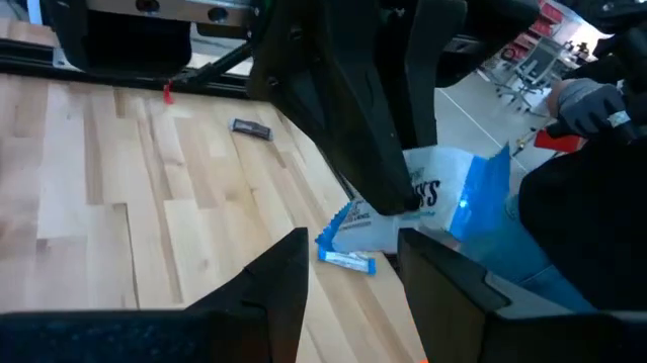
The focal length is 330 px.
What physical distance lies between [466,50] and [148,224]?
0.407 m

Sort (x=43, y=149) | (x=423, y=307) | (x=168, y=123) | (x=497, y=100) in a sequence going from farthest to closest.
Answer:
(x=497, y=100), (x=168, y=123), (x=43, y=149), (x=423, y=307)

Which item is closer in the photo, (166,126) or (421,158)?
(421,158)

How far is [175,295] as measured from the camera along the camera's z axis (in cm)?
36.9

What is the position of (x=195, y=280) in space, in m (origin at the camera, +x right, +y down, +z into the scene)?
(-0.153, 0.119, 0.391)

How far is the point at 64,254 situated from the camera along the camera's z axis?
0.353 metres

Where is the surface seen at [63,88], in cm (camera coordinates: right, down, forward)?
(-42.0, -15.0, 52.8)

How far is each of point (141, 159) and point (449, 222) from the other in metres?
0.506

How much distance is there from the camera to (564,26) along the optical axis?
4261 millimetres

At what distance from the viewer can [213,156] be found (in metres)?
0.557

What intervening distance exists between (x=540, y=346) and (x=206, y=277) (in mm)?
404

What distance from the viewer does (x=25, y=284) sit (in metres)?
0.320

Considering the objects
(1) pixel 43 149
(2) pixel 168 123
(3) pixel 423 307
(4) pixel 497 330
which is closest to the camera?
(4) pixel 497 330

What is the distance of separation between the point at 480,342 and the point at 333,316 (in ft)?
1.304

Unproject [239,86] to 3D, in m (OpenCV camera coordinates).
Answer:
(-0.184, -0.209, 0.721)

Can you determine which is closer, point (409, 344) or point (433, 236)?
point (433, 236)

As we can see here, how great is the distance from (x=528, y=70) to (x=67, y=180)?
556.4cm

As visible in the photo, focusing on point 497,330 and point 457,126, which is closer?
point 497,330

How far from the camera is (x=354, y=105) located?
0.104m

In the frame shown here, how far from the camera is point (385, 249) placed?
115 mm

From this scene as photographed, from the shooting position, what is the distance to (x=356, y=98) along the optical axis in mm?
102

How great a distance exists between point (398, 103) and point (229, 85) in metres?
0.655

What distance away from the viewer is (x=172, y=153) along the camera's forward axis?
0.524 meters
